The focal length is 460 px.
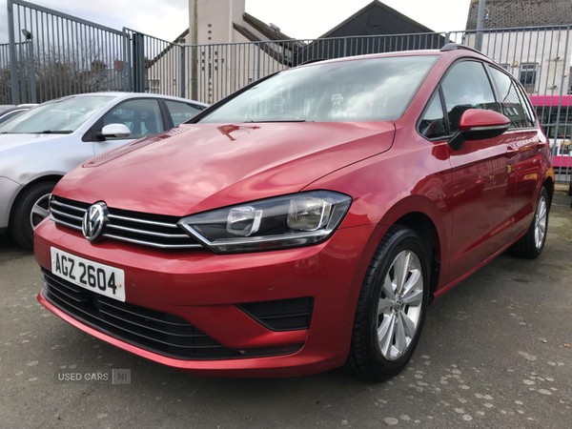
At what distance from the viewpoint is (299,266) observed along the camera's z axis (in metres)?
1.55

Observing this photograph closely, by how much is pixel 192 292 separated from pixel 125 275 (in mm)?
280

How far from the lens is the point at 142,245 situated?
1.69 metres

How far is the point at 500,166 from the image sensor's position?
275cm

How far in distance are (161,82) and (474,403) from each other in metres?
11.5

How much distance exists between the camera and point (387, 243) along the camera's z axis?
1825 mm

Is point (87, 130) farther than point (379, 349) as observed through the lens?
Yes

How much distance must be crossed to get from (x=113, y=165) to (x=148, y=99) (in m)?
2.97

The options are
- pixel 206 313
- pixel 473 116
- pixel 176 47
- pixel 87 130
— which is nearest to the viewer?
pixel 206 313

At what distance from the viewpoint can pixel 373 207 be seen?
5.73ft

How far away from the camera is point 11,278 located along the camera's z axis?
10.7ft

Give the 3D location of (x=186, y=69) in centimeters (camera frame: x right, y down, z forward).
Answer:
(-251, -366, 1169)

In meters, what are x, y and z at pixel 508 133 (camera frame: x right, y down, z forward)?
(1.43, -0.52, 2.97)

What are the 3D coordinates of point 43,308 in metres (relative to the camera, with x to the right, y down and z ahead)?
(-1.44, 0.56, 2.75)

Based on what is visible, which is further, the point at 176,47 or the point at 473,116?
the point at 176,47

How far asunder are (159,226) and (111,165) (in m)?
0.69

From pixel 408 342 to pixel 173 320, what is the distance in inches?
42.4

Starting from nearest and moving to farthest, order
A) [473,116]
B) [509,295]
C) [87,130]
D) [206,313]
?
[206,313], [473,116], [509,295], [87,130]

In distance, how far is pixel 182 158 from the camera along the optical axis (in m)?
2.02

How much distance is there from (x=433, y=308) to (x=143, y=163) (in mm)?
1950

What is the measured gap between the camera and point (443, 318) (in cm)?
273

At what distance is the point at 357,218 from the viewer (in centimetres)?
169

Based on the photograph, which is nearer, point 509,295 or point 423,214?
point 423,214
